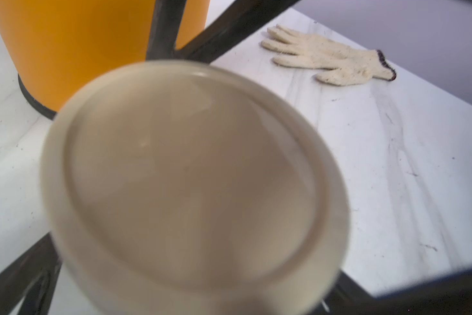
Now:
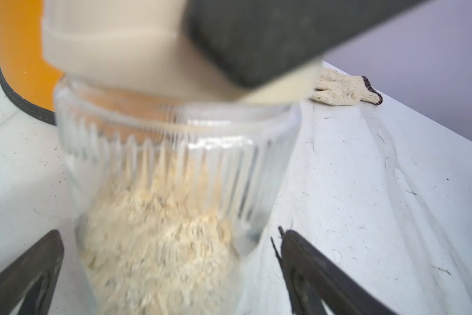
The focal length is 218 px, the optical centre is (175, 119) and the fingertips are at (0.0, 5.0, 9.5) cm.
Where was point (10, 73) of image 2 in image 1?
[27, 78]
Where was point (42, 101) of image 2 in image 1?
[59, 107]
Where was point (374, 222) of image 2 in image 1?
[370, 204]
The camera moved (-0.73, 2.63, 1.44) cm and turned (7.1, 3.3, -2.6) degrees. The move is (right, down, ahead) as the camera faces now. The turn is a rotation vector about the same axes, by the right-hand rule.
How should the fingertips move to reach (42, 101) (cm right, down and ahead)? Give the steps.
Same point in image 1: (59, 107)
Lens distortion: small
Without the rotation = (59, 107) rotated by (-7.1, -3.3, 2.6) degrees = (43, 128)
Disparity in y = 128 - 101 = 27 px
Pixels from centre = 128 - 119 = 9 px
Depth = (focal length * move down - pixels from centre * move ahead) / disparity = (218 * 2.63 - 9 * 1.44) / 27 = (573.34 - 12.96) / 27 = 560.38 / 27 = 20.8 cm
Right of the camera = (x - centre x) * depth / focal length = (42 - 175) * 20.8 / 218 = -12.7 cm
Down from the camera = (y - centre y) * depth / focal length = (101 - 119) * 20.8 / 218 = -1.7 cm
Offset = (right, down, depth) - fingertips = (-12.7, -1.7, 20.8) - (0.0, 5.0, 9.5) = (-12.7, -6.7, 11.3) cm
Between the fingers? no
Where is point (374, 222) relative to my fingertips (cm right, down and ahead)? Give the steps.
Same point in image 1: (370, 204)
Lens distortion: small
Without the rotation = (370, 204) rotated by (-7.1, -3.3, 2.6) degrees = (354, 241)
Disparity in x = 354 - 374 = -20 px
Pixels from centre = 354 - 175 = 179 px
Depth = (focal length * move right - pixels from centre * move ahead) / disparity = (218 * (-0.73) - 179 * 1.44) / (-20) = (-159.14 - 257.76) / (-20) = -416.9 / (-20) = 20.8 cm
Right of the camera ~ 19.1 cm
Down from the camera ~ 9.2 cm
Offset = (right, down, depth) - fingertips = (19.1, 9.2, 20.8) - (0.0, 5.0, 9.5) = (19.1, 4.2, 11.3) cm
Between the fingers? no
